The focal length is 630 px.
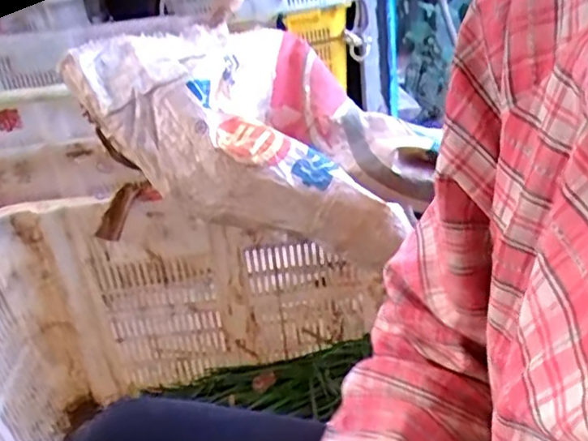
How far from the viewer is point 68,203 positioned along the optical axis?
863 mm

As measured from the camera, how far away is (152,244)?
0.892 meters

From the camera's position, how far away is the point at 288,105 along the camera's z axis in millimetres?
898

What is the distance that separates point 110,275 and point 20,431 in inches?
9.57

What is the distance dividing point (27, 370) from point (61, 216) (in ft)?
0.756

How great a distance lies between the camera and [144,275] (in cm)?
92.7

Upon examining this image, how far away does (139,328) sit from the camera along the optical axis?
974mm

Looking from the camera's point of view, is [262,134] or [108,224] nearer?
[262,134]

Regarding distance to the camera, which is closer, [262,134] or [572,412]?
[572,412]

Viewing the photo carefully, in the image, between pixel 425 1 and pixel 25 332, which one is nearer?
pixel 25 332

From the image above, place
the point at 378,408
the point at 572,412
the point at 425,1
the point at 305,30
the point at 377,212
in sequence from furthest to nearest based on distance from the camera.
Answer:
1. the point at 425,1
2. the point at 305,30
3. the point at 377,212
4. the point at 378,408
5. the point at 572,412

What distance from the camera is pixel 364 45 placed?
157.6 centimetres

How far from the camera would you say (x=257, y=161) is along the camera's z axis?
27.87 inches

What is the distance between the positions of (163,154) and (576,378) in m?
0.610

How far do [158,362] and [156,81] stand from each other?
0.475 m

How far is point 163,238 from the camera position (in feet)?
2.928

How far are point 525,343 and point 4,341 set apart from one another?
0.784m

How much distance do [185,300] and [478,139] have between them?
72.1 cm

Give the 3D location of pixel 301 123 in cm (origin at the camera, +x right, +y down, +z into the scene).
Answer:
(1.0, -13.5, 87.6)

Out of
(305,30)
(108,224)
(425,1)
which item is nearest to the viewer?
(108,224)

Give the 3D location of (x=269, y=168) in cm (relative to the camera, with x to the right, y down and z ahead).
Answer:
(-2.7, -5.9, 70.7)

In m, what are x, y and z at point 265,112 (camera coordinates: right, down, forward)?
(-0.040, -0.153, 0.889)

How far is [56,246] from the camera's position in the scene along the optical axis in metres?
0.844
